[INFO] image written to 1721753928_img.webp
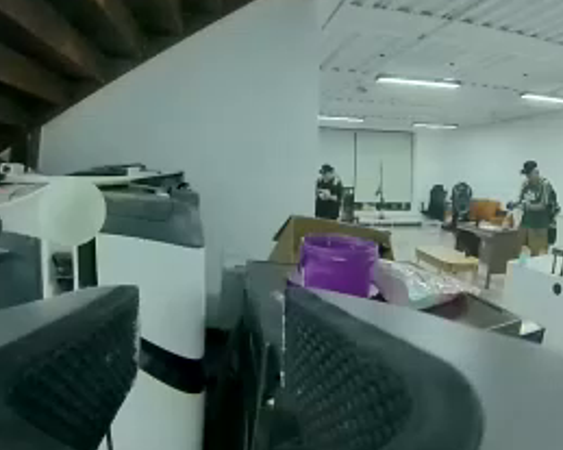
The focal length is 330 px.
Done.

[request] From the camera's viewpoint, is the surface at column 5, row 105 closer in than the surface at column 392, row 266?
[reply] no
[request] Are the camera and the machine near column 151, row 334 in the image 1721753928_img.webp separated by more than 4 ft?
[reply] no
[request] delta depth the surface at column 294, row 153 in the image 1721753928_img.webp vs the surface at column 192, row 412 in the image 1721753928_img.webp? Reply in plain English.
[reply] Along the viewing axis, the surface at column 294, row 153 in the image 1721753928_img.webp lies beyond the surface at column 192, row 412 in the image 1721753928_img.webp by 4.1 ft.
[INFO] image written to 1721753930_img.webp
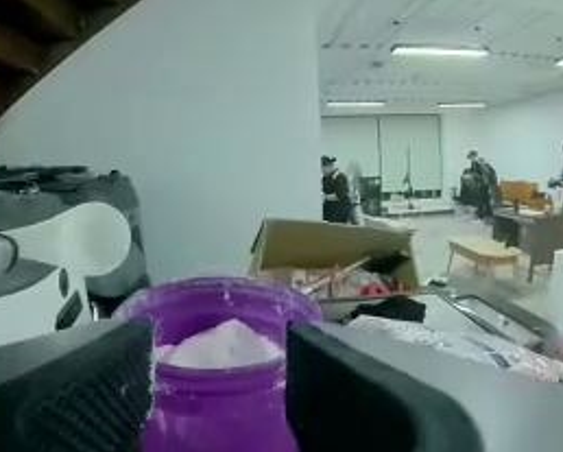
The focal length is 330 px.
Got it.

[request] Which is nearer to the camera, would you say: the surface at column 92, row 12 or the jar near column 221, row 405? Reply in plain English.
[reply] Measured from the camera, the closer of the surface at column 92, row 12 and the jar near column 221, row 405 is the jar near column 221, row 405.
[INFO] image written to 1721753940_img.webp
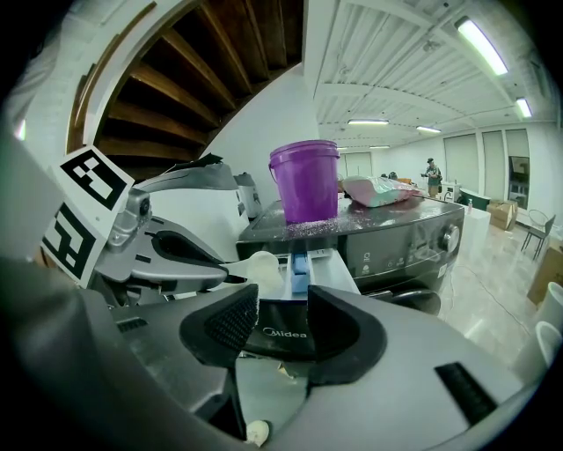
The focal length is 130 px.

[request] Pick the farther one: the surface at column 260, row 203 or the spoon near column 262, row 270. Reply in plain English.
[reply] Of the surface at column 260, row 203 and the spoon near column 262, row 270, the more remote from the camera is the surface at column 260, row 203.
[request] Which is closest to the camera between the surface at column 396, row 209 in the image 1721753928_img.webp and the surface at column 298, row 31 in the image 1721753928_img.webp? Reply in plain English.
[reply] Looking at the surface at column 396, row 209 in the image 1721753928_img.webp and the surface at column 298, row 31 in the image 1721753928_img.webp, the camera sits closer to the surface at column 298, row 31 in the image 1721753928_img.webp.
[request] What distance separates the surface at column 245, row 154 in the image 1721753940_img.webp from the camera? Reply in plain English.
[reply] The estimated depth of the surface at column 245, row 154 in the image 1721753940_img.webp from the camera is 4.9 ft.
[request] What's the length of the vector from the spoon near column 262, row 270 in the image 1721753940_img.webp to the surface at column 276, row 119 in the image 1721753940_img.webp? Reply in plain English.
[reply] The estimated distance from the surface at column 276, row 119 in the image 1721753940_img.webp to the spoon near column 262, row 270 in the image 1721753940_img.webp is 5.7 ft.
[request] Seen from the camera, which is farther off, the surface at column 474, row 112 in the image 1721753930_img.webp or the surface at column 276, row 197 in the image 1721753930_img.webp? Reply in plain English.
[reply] Looking at the surface at column 474, row 112 in the image 1721753930_img.webp and the surface at column 276, row 197 in the image 1721753930_img.webp, the one further back is the surface at column 474, row 112 in the image 1721753930_img.webp.
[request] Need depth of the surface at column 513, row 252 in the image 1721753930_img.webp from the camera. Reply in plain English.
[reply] From the lens, the surface at column 513, row 252 in the image 1721753930_img.webp is about 11.0 ft away.
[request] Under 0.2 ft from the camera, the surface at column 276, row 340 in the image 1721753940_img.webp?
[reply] no
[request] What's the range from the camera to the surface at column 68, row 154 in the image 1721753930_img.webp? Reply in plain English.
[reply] The surface at column 68, row 154 in the image 1721753930_img.webp appears at a camera distance of 4.6 ft.
